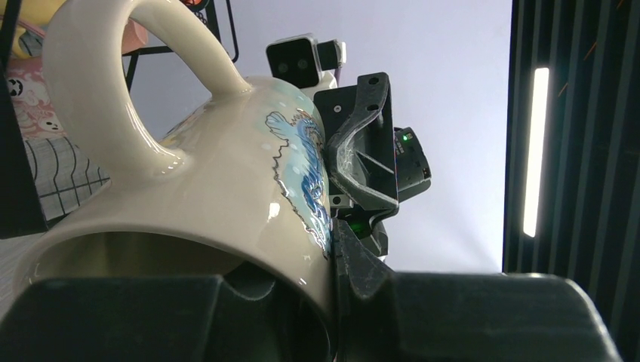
nearer the camera? the spot at column 213, row 121 or the spot at column 452, row 157
Use a full sentence.
Between the spot at column 213, row 121 and the spot at column 452, row 157, the one that comes first in depth is the spot at column 213, row 121.
What's the range from the camera to the spot at column 425, row 123? Use a full sentence.
The z-distance from the camera to the spot at column 425, row 123 is 826 mm.
How far into the scene is the spot at column 567, row 92, counting from the camera? Use a full sentence.
In this image, the depth of the spot at column 567, row 92 is roughly 2004 mm.
Need depth of the spot at column 223, row 40 from the camera. Use a full sentence.
The spot at column 223, row 40 sits 709 mm from the camera.
Which one is more distant from the lens: the spot at column 194, row 161 or the spot at column 558, row 45? Use a full sentence.
As for the spot at column 194, row 161 and the spot at column 558, row 45, the farther away is the spot at column 558, row 45.
